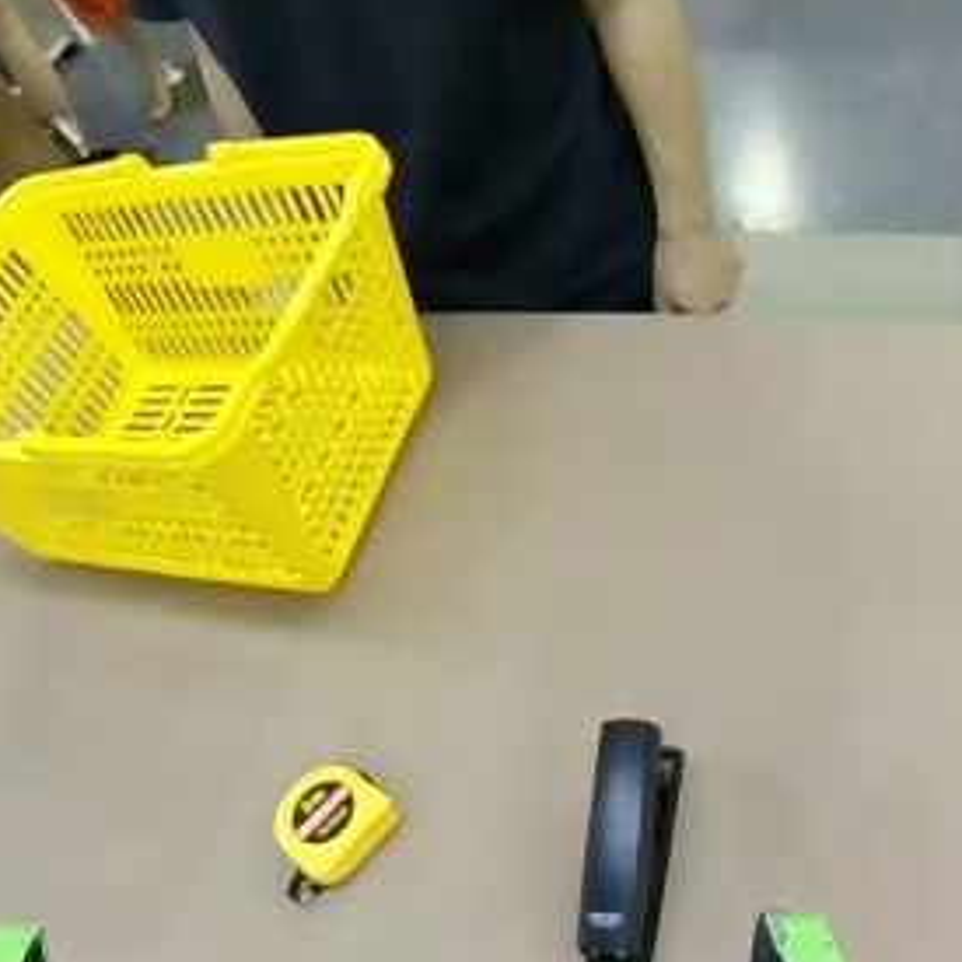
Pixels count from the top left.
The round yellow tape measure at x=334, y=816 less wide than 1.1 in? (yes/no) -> No
